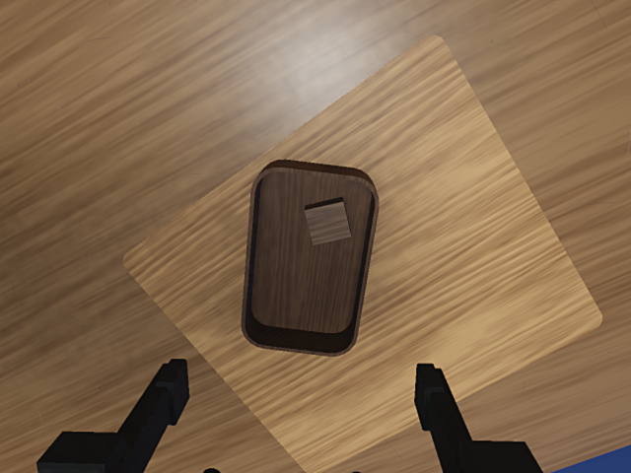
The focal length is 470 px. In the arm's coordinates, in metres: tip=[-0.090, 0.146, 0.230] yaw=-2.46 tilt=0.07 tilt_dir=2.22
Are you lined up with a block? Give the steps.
Block: pixel (327, 221)
Going straight down, the gripper lands at: (314, 247)
Gap right in the picture ≈ 0.009 m
Gap up in the picture ≈ 0.024 m
Picture right, in the arm's axes = (cos(yaw), sin(yaw)) = (cos(-2.46), sin(-2.46)) = (-0.777, -0.630)
Picture up, in the arm's axes = (-sin(yaw), cos(yaw)) = (0.630, -0.777)
Move = gap right × picture right + gap up × picture up = 0.009 × (-0.777, -0.630) + 0.024 × (0.630, -0.777) = (0.008, -0.024) m
Target = tip + move = (-0.090, 0.146) + (0.008, -0.024) = (-0.082, 0.122) m
Distance to move = √(0.008² + (-0.024)²) = 0.025 m
Lined up (within 0.02 m)? 0.025 ≥ 0.02, so no
